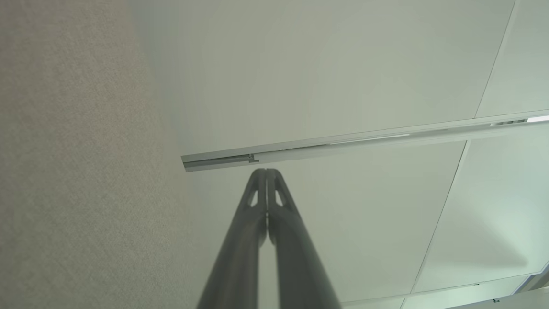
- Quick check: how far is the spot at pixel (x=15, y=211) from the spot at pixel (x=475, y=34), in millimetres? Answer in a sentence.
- The 3D distance between the spot at pixel (x=15, y=211) and the spot at pixel (x=475, y=34) comes to 983 millimetres.
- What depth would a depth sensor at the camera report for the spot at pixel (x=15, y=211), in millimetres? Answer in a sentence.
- From the lens, the spot at pixel (x=15, y=211) is about 124 millimetres away.
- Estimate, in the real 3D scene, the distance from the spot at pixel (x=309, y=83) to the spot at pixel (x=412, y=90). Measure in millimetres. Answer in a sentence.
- The real-world distance between the spot at pixel (x=309, y=83) and the spot at pixel (x=412, y=90) is approximately 330 millimetres.
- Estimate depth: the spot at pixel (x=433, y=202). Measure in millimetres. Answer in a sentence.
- Looking through the camera, the spot at pixel (x=433, y=202) is about 963 millimetres away.
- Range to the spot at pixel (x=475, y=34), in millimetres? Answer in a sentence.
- From where the picture was taken, the spot at pixel (x=475, y=34) is about 659 millimetres away.
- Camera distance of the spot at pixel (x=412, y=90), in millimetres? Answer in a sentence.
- The range from the camera to the spot at pixel (x=412, y=90) is 725 millimetres.
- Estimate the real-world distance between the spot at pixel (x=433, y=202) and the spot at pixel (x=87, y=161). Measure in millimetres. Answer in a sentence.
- Measured point to point, the spot at pixel (x=433, y=202) and the spot at pixel (x=87, y=161) are 1143 millimetres apart.
